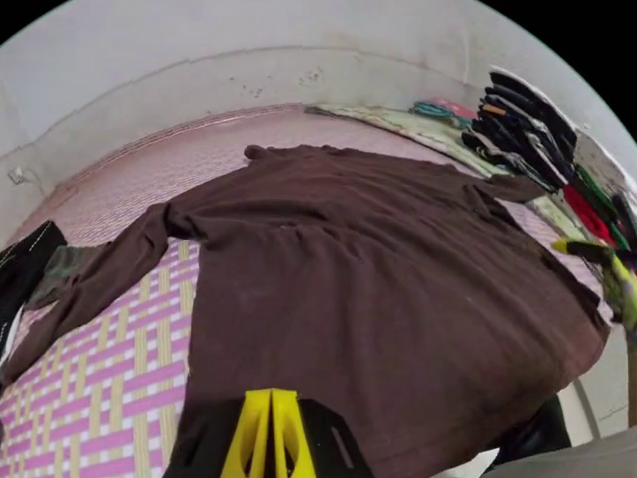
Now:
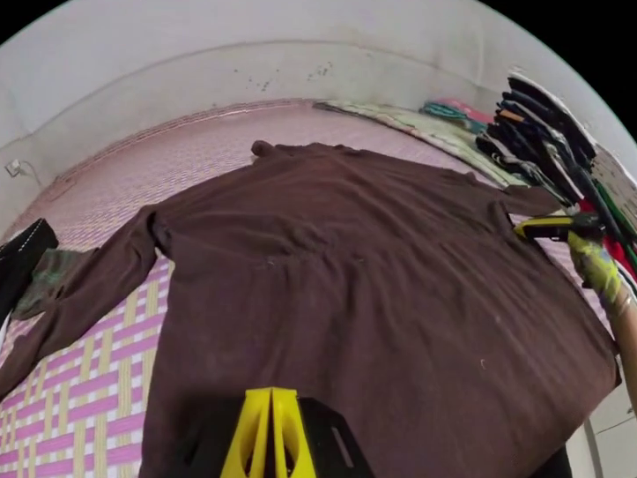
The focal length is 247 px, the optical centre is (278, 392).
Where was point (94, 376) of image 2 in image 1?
[111, 345]
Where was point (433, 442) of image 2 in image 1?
[420, 380]
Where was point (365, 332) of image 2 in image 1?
[352, 293]
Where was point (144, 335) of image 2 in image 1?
[158, 308]
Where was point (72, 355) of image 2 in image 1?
[89, 331]
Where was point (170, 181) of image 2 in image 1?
[173, 183]
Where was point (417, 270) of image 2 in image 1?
[398, 245]
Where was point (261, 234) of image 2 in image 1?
[259, 222]
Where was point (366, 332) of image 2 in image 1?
[353, 293]
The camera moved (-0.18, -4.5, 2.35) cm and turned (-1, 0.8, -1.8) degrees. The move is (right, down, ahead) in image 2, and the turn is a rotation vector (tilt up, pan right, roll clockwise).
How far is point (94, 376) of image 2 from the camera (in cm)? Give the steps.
In image 1: (111, 345)
Lens distortion: too large to triangulate
Depth by eye: about 20.4 cm
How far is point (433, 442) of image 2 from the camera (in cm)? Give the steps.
In image 1: (420, 380)
Lens distortion: too large to triangulate
Depth by eye: about 15.5 cm
